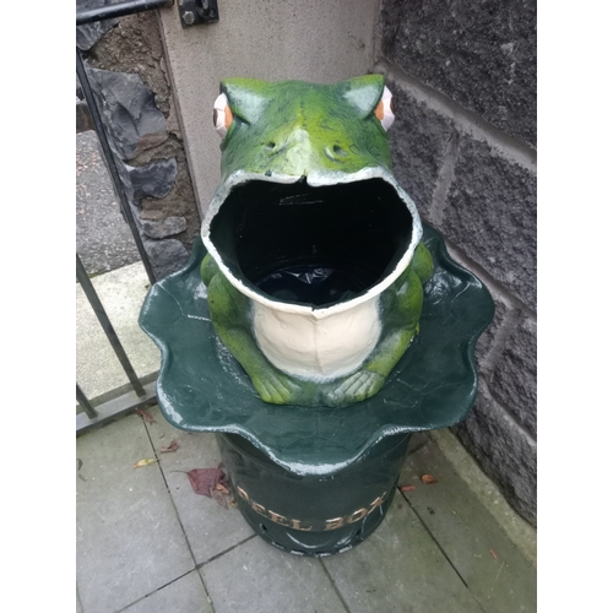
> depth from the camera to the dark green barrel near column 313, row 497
171 cm from the camera.
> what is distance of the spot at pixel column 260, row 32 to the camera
Roughly 176 cm from the viewpoint.
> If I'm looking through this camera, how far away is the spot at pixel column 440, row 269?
That's 174 cm.
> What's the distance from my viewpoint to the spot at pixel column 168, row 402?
Close to 151 cm.
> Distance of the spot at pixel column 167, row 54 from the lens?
I'd estimate 171 cm.
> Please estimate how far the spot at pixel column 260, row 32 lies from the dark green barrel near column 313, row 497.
Roughly 97 cm in a straight line.
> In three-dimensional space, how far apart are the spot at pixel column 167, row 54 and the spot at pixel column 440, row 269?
That's roughly 72 cm.
